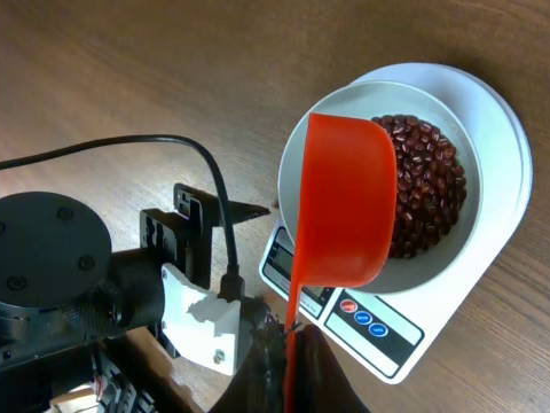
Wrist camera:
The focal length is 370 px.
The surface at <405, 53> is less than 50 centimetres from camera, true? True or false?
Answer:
true
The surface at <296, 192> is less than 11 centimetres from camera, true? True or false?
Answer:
false
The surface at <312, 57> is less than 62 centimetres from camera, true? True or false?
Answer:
true
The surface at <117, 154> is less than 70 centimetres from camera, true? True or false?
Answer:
true
